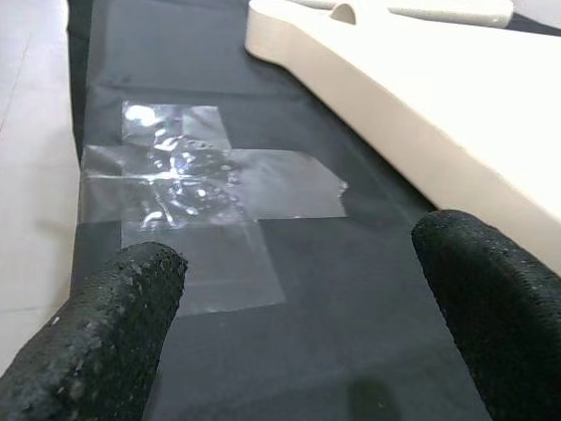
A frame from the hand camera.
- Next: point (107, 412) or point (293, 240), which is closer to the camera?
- Point (107, 412), by the look of it.
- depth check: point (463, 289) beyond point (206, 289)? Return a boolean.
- false
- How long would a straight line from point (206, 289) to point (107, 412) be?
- They're about 95 millimetres apart.
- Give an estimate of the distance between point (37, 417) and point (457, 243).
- Roughly 81 millimetres in a straight line.
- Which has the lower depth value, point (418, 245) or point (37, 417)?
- Going with point (37, 417).
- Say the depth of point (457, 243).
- 86 millimetres.
